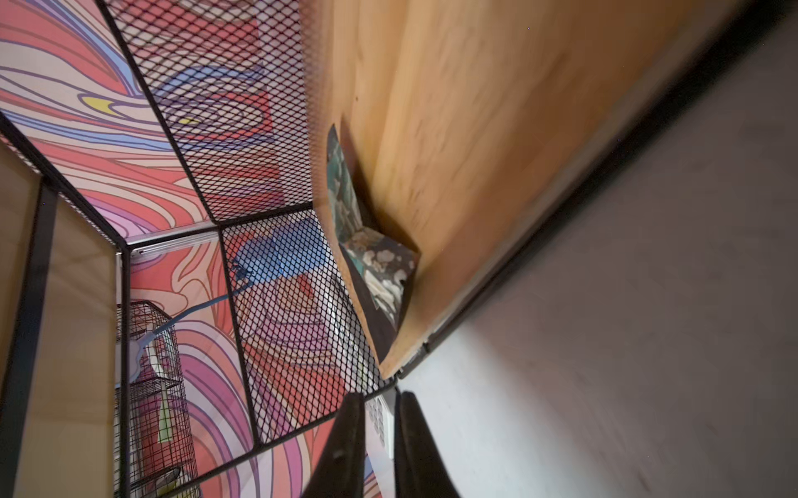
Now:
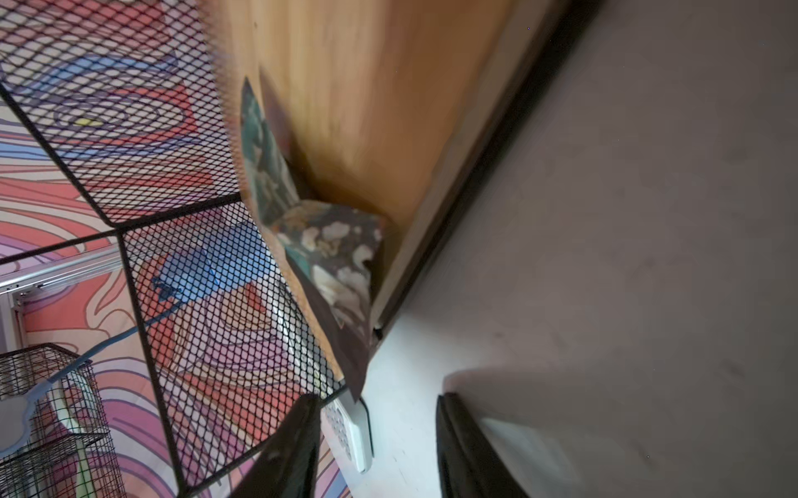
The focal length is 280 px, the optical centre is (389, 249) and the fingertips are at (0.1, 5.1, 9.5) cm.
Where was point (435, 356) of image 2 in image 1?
[475, 369]
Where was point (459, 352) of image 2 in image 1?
[497, 370]
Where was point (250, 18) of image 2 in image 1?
[353, 91]
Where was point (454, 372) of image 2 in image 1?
[490, 384]
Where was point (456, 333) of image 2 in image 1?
[497, 354]
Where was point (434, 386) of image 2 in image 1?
[471, 394]
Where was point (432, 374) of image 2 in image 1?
[470, 382]
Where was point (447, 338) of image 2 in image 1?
[487, 356]
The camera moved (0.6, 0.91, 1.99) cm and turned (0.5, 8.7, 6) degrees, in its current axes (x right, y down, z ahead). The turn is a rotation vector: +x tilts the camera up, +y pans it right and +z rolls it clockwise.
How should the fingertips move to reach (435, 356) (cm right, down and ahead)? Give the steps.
Match in image 1: (475, 369)
Lens distortion: small
Corrected for the turn = (475, 369) rotated by (-0.5, -8.7, -6) degrees = (442, 360)
Shift in x = 442 − 435 = 7 px, too small to triangulate
Depth by eye ≈ 9.6 cm
Right of the camera ≈ 1.6 cm
Down from the camera ≈ 3.5 cm
From the fingertips = (right, down, depth) − fingertips = (1.6, 3.5, 9.6) − (0.1, 5.1, 9.5) = (1.5, -1.6, 0.1) cm
Would closing now pinch that exact spot? maybe
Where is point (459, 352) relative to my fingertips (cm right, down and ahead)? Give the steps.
Match in image 1: (497, 370)
Lens distortion: small
Corrected for the turn = (497, 370) rotated by (-0.5, -8.7, -6) degrees = (462, 358)
Shift in y = 358 − 352 = 6 px, too small to triangulate
Depth by eye ≈ 8.4 cm
Right of the camera ≈ 2.1 cm
Down from the camera ≈ 2.9 cm
From the fingertips = (right, down, depth) − fingertips = (2.1, 2.9, 8.4) − (0.1, 5.1, 9.5) = (2.0, -2.2, -1.1) cm
Would closing now pinch that exact spot? no
